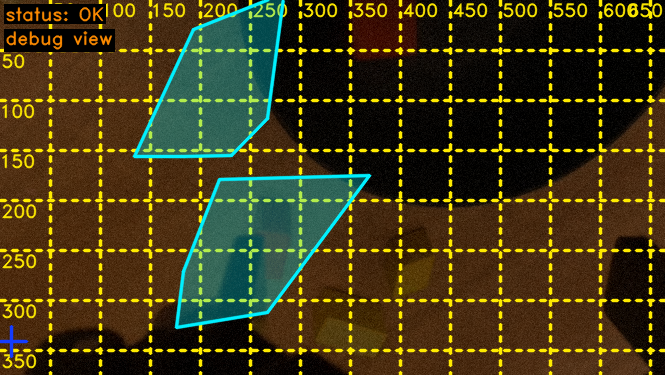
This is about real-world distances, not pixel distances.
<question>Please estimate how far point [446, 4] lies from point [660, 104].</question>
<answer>12.8 cm.</answer>
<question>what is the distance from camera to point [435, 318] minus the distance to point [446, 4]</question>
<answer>9.1 cm.</answer>
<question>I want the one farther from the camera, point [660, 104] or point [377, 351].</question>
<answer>Point [377, 351].</answer>
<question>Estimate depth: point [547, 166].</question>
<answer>27.3 cm.</answer>
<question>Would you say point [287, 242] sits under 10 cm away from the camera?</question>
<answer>No.</answer>
